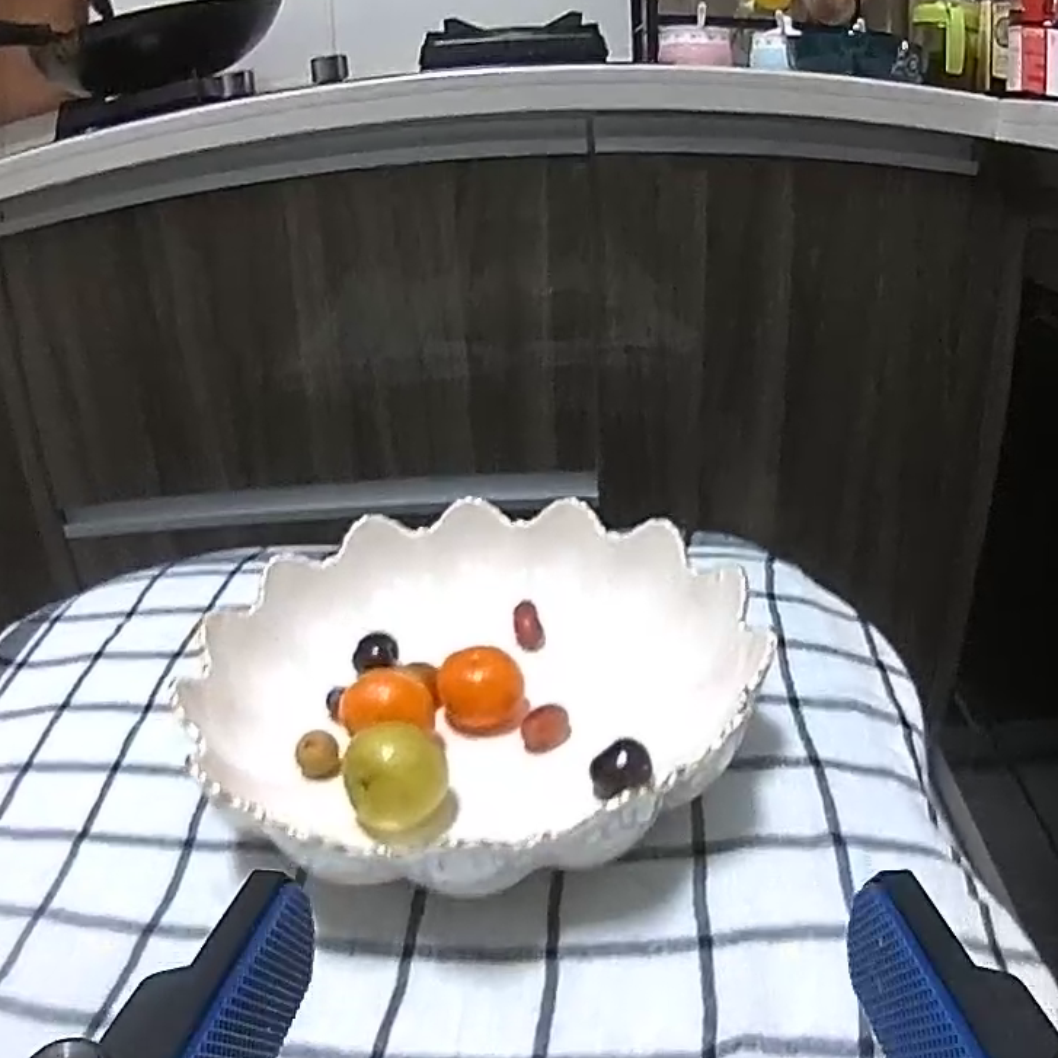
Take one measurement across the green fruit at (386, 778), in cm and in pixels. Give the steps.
Actual size ≈ 4.5 cm
Edges: (345, 787), (445, 767)
Size in the image = √((445 − 345)² + (787 − 767)²) = 102 px
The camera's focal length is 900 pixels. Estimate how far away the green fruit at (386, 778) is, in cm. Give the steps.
Depth = focal length × actual size ÷ size in the image = 900 × 4.5 ÷ 102 = 39.7 cm
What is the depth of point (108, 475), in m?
0.846
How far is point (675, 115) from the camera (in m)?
0.678
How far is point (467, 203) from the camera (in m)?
0.720
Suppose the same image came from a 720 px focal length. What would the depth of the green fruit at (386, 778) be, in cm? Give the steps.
Depth = focal length × actual size ÷ size in the image = 720 × 4.5 ÷ 102 = 31.8 cm
